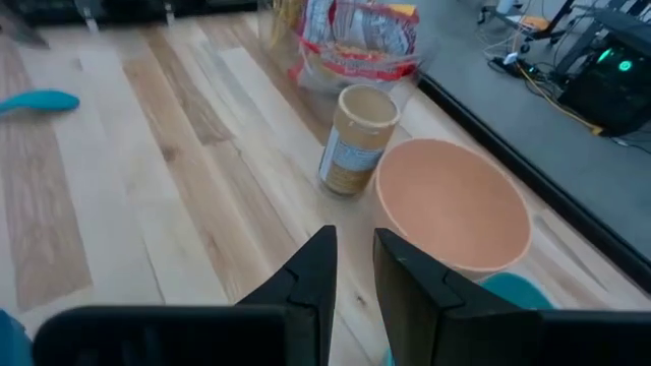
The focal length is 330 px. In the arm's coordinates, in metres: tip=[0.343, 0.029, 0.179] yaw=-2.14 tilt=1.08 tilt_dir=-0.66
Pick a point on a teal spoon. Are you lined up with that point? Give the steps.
Teal spoon: pixel (37, 100)
Going straight down, the gripper lands: below the picture
Gap right in the picture ≈ -0.298 m
Gap up in the picture ≈ 0.241 m
Picture right, in the arm's axes = (cos(yaw), sin(yaw)) = (cos(-2.14), sin(-2.14)) = (-0.539, -0.842)
Picture up, in the arm's axes = (-sin(yaw), cos(yaw)) = (0.842, -0.539)
Move = gap right × picture right + gap up × picture up = -0.298 × (-0.539, -0.842) + 0.241 × (0.842, -0.539) = (0.364, 0.121) m
Goal = tip + move = (0.343, 0.029) + (0.364, 0.121) = (0.707, 0.150) m
Distance to move = √(0.364² + 0.121²) = 0.384 m
Lined up (within 0.02 m)? 0.384 ≥ 0.02, so no
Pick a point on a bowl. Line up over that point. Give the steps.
Bowl: pixel (449, 201)
Going straight down, the gripper lands: below the picture
Gap right in the picture ≈ 0.156 m
Gap up in the picture ≈ 0.168 m
Picture right, in the arm's axes = (cos(yaw), sin(yaw)) = (cos(-2.14), sin(-2.14)) = (-0.539, -0.842)
Picture up, in the arm's axes = (-sin(yaw), cos(yaw)) = (0.842, -0.539)
Move = gap right × picture right + gap up × picture up = 0.156 × (-0.539, -0.842) + 0.168 × (0.842, -0.539) = (0.057, -0.222) m
Goal = tip + move = (0.343, 0.029) + (0.057, -0.222) = (0.400, -0.193) m
Distance to move = √(0.057² + (-0.222)²) = 0.229 m
Lined up to begin with (within 0.02 m)? 0.229 ≥ 0.02, so no
